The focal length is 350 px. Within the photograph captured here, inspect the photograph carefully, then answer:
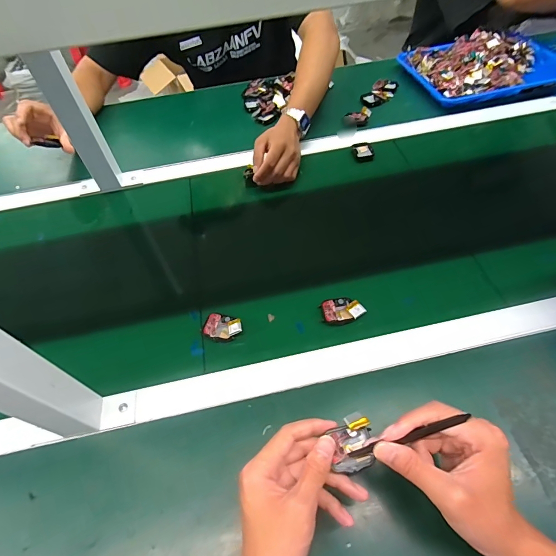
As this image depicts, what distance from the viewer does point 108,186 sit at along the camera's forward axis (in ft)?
2.129

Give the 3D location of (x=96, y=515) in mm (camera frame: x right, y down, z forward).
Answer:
(-186, 243, 361)

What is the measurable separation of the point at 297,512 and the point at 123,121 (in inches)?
36.28

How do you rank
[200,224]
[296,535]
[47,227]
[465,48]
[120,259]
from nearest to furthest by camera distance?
[296,535] < [47,227] < [120,259] < [465,48] < [200,224]

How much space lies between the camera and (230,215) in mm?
1146

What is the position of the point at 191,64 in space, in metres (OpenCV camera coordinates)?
(-0.220, -0.541, 0.894)

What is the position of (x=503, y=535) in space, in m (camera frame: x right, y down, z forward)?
(0.168, 0.192, 0.262)

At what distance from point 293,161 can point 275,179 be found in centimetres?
4.4

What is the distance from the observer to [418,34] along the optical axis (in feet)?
3.689

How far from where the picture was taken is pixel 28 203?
67.3 centimetres

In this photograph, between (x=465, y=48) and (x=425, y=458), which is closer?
(x=425, y=458)

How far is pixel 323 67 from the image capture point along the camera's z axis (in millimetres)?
694

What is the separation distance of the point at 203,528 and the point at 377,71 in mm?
958

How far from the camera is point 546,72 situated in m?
0.790

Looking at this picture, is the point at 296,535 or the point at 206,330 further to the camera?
the point at 206,330

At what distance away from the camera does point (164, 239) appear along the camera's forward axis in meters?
1.129

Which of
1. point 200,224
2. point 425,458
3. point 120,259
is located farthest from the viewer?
point 200,224

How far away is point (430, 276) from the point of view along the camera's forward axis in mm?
509

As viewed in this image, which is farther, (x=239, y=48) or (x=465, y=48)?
(x=239, y=48)

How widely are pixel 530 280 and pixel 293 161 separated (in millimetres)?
405

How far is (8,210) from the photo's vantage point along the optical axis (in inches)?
26.21

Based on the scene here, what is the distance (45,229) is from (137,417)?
1.345 ft

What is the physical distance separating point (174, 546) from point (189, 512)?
0.095ft
